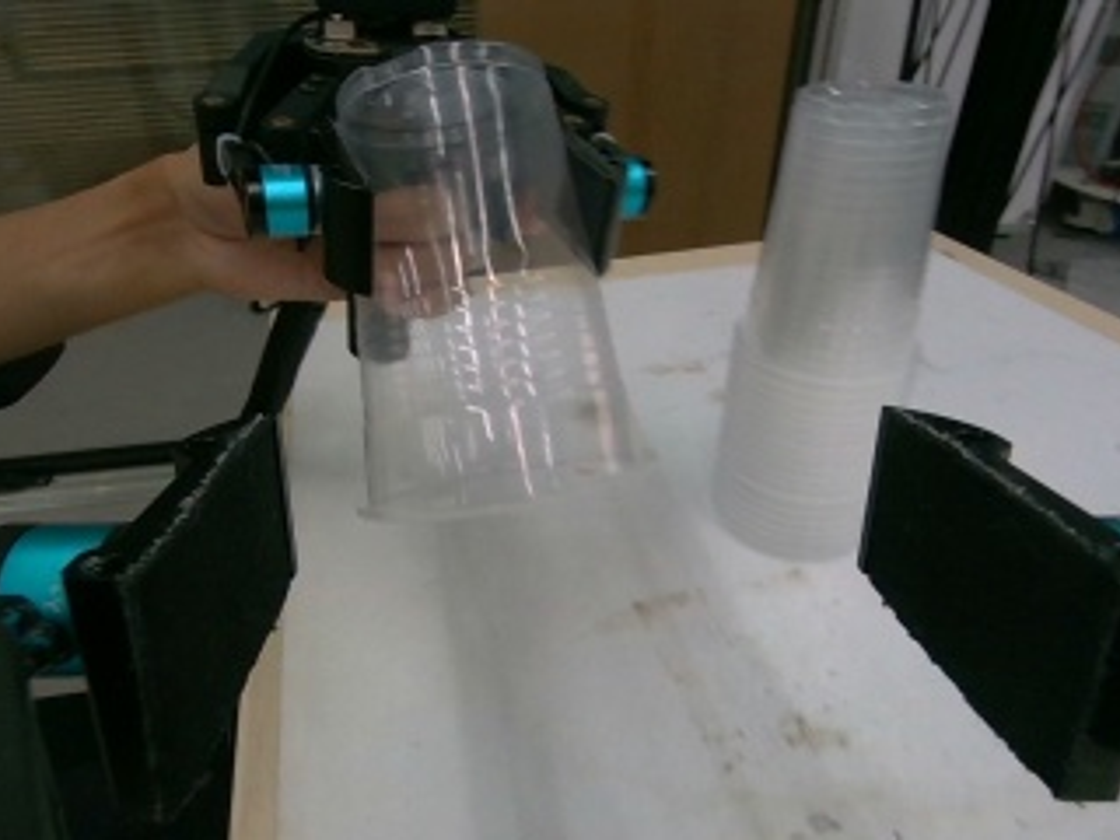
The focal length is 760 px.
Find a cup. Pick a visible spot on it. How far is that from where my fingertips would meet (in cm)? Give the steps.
Where the fingertips would meet: pixel (555, 477), depth ≈ 11.2 cm
Cup: pixel (498, 425), depth ≈ 14.8 cm
Ahead = object depth - fingertip depth = 14.8 - 11.2 = 3.6 cm
Right of the fingertips ≈ -0.8 cm
Down from the fingertips ≈ -0.8 cm
Distance = sqrt(ahead^2 + right^2 + down^2) = sqrt(3.6^2 + (-0.8)^2 + (-0.8)^2) = 3.8 cm
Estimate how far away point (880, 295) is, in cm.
26.3
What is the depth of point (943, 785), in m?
0.234
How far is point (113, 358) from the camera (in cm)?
197.2
